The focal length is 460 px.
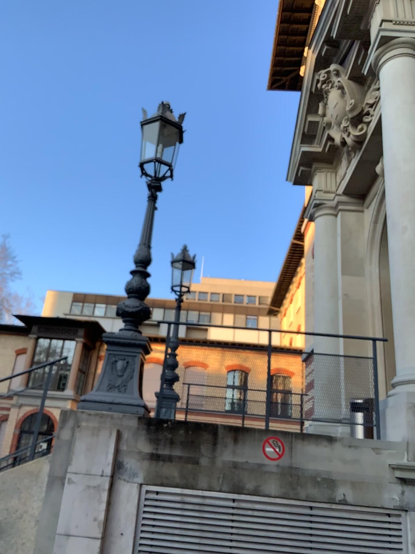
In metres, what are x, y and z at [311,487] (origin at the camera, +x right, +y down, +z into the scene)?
(0.90, 1.85, 3.98)

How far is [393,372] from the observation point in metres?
4.73

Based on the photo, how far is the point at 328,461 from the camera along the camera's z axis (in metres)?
4.05

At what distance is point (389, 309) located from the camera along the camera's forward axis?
4.89 metres

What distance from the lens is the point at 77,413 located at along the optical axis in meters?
4.19

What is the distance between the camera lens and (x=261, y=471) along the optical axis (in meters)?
4.02

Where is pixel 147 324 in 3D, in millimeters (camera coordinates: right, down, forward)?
(-639, 571, 4957)

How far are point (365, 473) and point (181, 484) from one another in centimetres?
159

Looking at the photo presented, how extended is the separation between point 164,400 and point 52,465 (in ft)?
3.87

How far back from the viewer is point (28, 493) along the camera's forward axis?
408 cm

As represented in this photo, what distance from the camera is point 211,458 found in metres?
4.05

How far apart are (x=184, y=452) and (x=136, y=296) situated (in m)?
1.67

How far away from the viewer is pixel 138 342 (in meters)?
4.73

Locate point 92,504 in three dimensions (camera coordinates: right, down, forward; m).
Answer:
(-0.95, 1.93, 3.85)

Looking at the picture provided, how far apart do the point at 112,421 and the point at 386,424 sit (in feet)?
8.19

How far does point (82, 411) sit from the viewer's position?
4.22m
